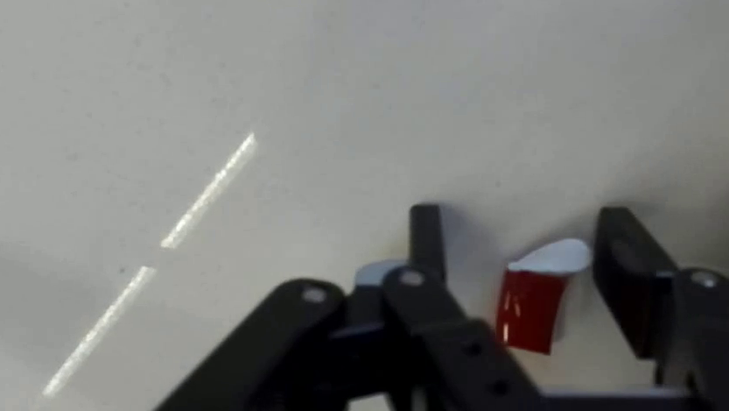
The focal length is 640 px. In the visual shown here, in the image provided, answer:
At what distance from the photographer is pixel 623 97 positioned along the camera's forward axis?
0.520 feet

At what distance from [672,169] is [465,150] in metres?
0.06

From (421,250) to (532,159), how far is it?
0.04 meters

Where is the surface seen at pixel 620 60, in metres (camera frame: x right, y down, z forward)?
(0.063, -0.036, 0.154)

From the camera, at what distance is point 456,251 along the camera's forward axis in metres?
0.17

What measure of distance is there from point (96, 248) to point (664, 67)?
152 millimetres

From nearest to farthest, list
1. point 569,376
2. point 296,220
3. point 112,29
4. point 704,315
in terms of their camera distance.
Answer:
point 704,315, point 112,29, point 296,220, point 569,376

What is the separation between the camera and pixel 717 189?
17.1 centimetres

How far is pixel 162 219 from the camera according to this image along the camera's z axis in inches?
6.64

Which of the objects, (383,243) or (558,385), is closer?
(383,243)

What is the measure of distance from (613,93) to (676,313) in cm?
6.5

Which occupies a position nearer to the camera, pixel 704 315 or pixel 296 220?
pixel 704 315

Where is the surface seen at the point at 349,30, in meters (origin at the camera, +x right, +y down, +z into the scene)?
(-0.003, -0.041, 0.149)

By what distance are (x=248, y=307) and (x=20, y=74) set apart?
3.17 inches

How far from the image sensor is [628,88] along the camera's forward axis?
15.7 centimetres

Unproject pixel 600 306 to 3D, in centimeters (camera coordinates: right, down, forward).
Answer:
(6.9, 2.9, 18.5)

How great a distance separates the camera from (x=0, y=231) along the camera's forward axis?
6.63 inches

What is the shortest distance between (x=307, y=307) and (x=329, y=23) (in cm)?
6.9

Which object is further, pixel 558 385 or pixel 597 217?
pixel 558 385

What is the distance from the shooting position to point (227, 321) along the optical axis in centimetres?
18.2

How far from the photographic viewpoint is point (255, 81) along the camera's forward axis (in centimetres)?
15.4

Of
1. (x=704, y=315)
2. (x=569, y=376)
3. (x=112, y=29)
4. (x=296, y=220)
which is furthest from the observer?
(x=569, y=376)

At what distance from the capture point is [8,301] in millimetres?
177
